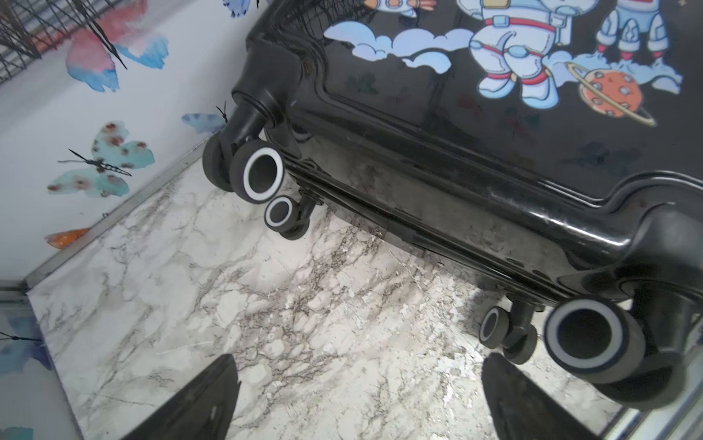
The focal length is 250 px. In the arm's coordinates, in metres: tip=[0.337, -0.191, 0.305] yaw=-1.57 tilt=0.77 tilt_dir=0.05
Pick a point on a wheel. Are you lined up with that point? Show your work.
Wheel: pixel (594, 338)
Going straight down, the gripper lands at: (364, 318)
Offset right in the image: about 0.159 m
Offset up in the image: about -0.001 m
Image right, in the arm's axes = (cos(yaw), sin(yaw)) = (cos(-1.57), sin(-1.57)) = (0.001, -1.000)
Image up, in the arm's axes = (-sin(yaw), cos(yaw)) = (1.000, 0.001)
Move = offset right * image right + offset up * image up = 0.159 * (0.001, -1.000) + (-0.001) * (1.000, 0.001) = (-0.001, -0.159) m
New position = tip + move = (0.337, -0.191) + (-0.001, -0.159) = (0.336, -0.350) m
Distance to move = sqrt((-0.001)^2 + (-0.159)^2) = 0.159 m
Lined up (within 0.02 m)? 0.159 >= 0.02, so no
